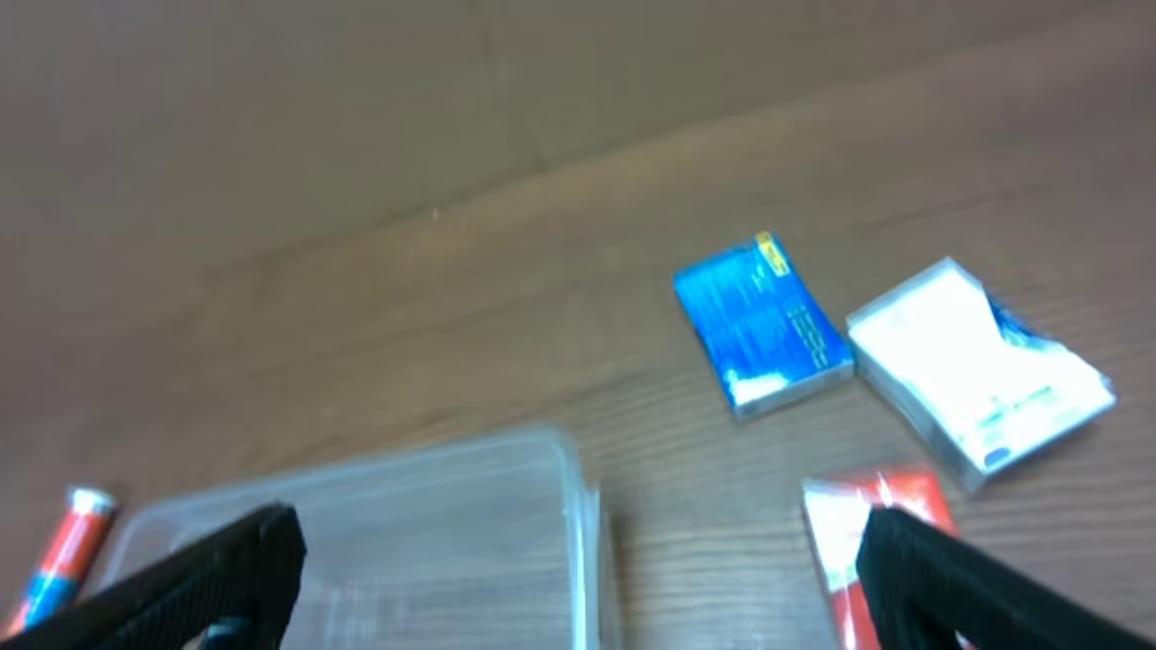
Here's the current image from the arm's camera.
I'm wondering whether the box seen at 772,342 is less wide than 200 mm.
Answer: Yes.
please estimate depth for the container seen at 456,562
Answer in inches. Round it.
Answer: About 16 in.
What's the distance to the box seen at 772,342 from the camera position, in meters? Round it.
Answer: About 0.39 m.
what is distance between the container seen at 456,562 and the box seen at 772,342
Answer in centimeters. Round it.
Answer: About 26 cm.
